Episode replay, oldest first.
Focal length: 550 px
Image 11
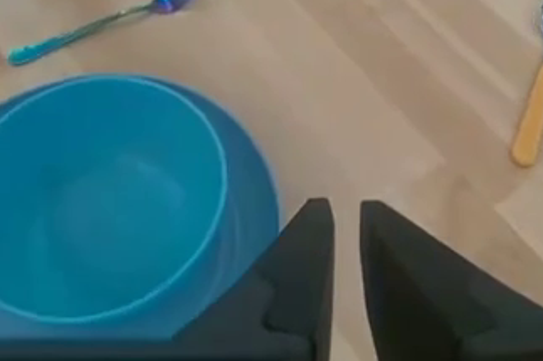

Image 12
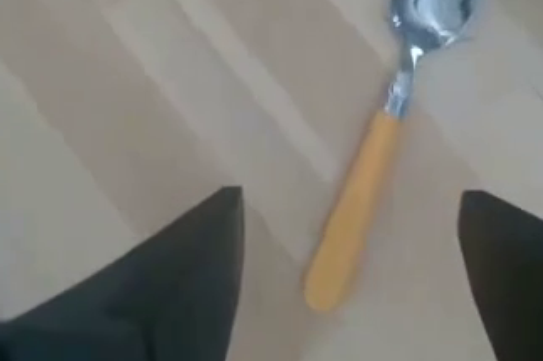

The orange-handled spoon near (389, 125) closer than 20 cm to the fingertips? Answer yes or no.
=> yes
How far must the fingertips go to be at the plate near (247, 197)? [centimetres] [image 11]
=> approximately 27.1 cm
